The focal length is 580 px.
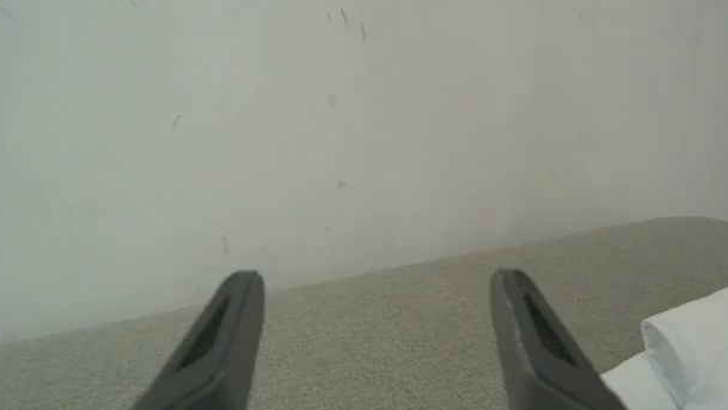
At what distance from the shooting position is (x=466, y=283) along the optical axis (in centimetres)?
46.0

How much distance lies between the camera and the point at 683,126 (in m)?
0.740

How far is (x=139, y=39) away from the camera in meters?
0.490

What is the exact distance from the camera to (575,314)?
1.353ft

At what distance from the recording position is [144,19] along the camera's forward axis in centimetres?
48.5

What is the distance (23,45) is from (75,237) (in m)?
0.171

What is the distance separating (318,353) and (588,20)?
47.6cm

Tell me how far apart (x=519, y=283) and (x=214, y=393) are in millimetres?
50

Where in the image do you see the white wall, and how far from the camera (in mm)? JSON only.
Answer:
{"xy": [118, 27], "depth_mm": 481}

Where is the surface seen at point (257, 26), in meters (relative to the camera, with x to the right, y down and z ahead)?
(-0.094, -0.156, 0.516)

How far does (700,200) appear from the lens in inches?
31.83

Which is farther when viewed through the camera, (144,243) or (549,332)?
(144,243)

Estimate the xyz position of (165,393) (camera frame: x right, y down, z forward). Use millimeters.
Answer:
(-26, 24, 77)

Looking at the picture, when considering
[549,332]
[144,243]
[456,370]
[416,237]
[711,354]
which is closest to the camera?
[549,332]

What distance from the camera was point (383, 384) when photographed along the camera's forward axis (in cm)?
34.6

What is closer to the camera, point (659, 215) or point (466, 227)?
point (466, 227)

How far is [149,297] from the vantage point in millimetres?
585

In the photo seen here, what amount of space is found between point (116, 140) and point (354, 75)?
221 millimetres
